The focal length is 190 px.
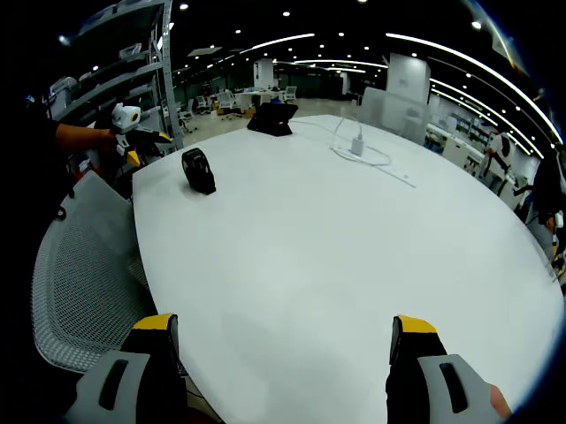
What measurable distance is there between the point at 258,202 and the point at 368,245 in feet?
0.652

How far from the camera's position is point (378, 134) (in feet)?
2.346

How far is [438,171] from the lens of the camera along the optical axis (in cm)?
49.4

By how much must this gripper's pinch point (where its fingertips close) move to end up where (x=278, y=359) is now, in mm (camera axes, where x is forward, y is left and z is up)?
(29, 11, -75)

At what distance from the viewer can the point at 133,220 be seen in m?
0.342

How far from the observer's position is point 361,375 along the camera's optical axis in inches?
5.36

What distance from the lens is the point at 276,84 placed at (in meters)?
4.169

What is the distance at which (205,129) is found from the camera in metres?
2.981

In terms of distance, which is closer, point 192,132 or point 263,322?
point 263,322

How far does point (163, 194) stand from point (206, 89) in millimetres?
5562

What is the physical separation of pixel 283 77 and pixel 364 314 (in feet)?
19.854

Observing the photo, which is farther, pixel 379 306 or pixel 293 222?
pixel 293 222

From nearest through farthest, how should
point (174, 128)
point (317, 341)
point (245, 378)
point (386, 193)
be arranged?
point (245, 378) → point (317, 341) → point (386, 193) → point (174, 128)

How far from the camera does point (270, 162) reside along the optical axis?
17.56 inches

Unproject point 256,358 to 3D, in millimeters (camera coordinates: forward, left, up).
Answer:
(154, 30, -136)

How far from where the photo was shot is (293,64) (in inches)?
159.90

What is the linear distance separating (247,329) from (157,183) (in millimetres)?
442

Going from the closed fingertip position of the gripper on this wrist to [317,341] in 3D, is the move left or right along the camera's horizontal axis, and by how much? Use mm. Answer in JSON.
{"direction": "right", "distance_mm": 30}

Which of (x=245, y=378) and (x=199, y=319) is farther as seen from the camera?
(x=199, y=319)

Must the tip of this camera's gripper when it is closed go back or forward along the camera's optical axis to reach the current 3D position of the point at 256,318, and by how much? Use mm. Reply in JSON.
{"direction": "forward", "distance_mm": 62}

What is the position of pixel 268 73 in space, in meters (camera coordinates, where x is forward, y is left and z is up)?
(3.953, 0.470, 4.203)

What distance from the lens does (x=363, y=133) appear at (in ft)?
2.268

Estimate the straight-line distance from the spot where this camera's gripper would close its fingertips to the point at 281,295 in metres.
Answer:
0.087

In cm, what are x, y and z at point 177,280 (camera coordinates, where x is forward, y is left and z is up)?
(21.5, 14.6, -7.5)

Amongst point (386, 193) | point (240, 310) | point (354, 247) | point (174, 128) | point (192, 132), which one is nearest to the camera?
point (240, 310)

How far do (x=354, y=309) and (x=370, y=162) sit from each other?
42.7 cm

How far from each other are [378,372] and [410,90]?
16.116 feet
